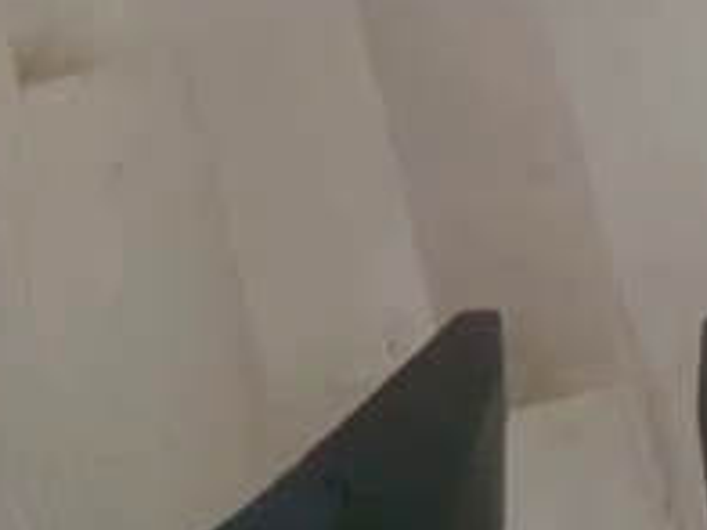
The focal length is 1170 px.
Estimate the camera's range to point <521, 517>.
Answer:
About 0.289m from the camera.
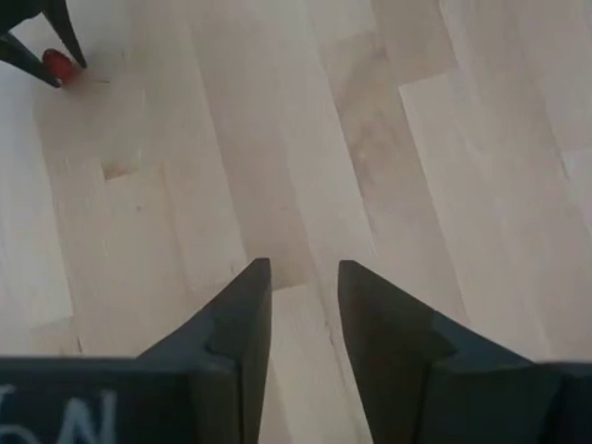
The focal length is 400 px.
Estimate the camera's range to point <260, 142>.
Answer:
About 0.301m from the camera.
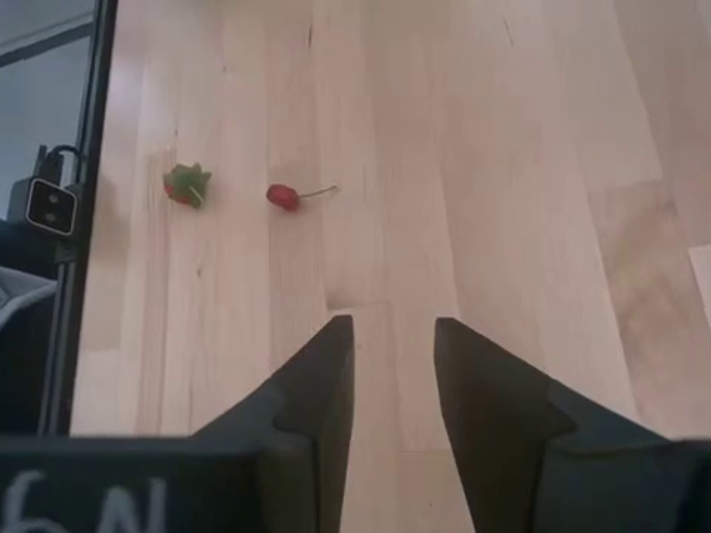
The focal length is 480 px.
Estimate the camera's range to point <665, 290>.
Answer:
About 0.287m from the camera.
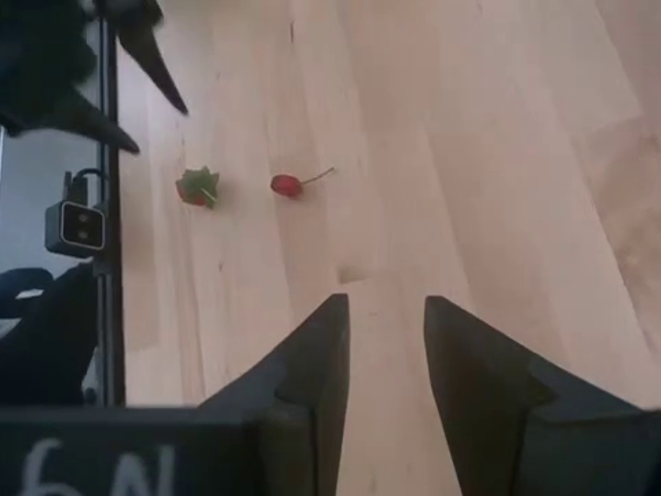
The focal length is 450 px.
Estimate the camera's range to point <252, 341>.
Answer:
About 0.374m from the camera.
